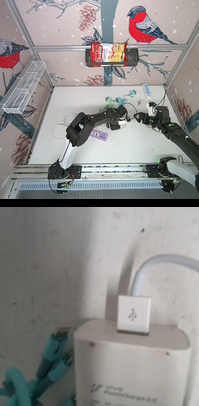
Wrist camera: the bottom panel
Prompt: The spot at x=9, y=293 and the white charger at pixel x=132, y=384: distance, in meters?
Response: 0.073 m.

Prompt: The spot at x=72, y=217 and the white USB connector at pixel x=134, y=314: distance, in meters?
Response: 0.046 m.

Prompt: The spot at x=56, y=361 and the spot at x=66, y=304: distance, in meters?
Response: 0.029 m.

